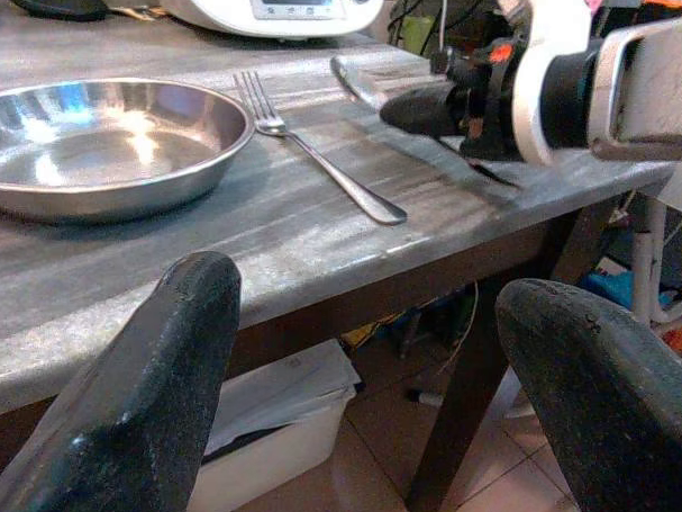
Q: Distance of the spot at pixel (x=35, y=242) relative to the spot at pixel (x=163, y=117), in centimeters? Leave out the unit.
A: 12.2
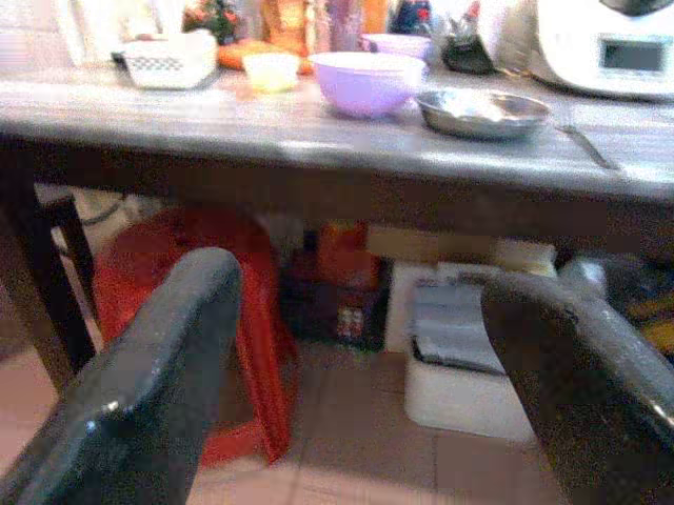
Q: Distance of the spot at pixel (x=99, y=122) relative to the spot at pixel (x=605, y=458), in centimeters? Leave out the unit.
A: 54.4
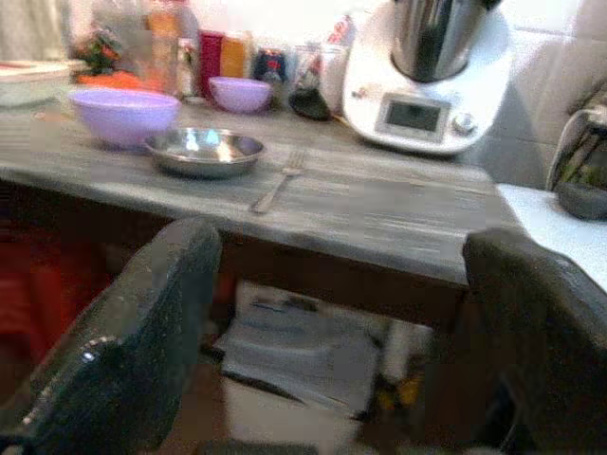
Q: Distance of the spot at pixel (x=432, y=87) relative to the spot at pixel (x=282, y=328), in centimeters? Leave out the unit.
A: 59.4
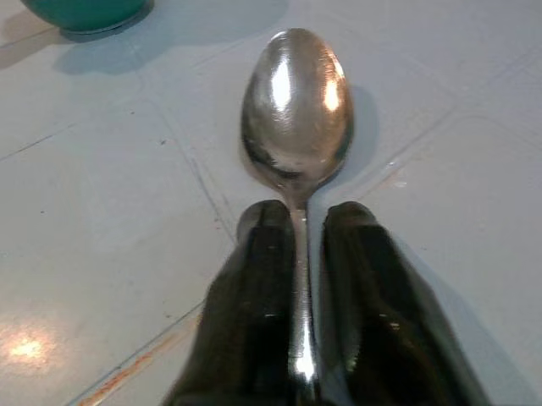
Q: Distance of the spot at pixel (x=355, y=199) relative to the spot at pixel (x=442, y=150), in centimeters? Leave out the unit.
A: 3.8
